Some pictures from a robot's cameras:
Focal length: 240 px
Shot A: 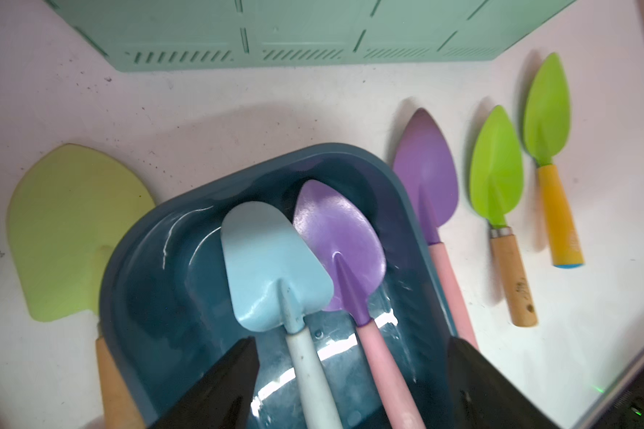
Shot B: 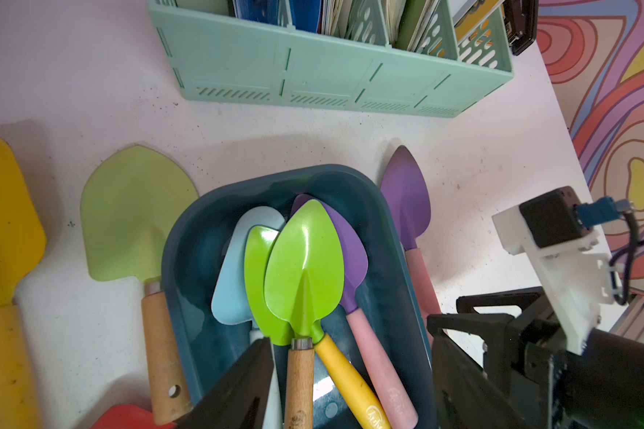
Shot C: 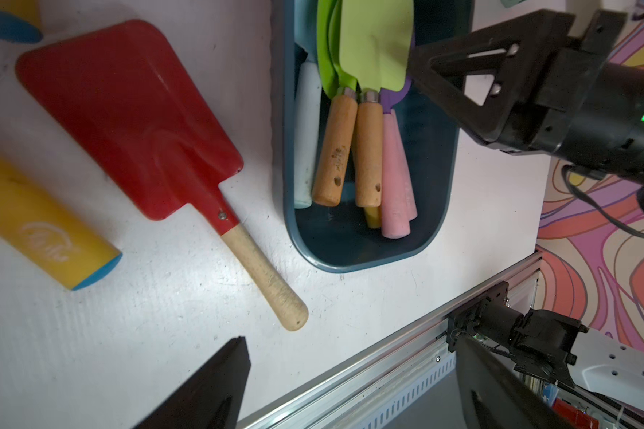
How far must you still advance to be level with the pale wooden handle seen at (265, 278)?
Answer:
7.9 cm
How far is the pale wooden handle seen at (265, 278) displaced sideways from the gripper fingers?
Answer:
left: 6.2 cm
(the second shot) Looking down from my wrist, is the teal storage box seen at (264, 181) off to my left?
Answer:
yes
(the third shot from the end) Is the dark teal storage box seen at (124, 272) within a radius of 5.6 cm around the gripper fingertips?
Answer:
no
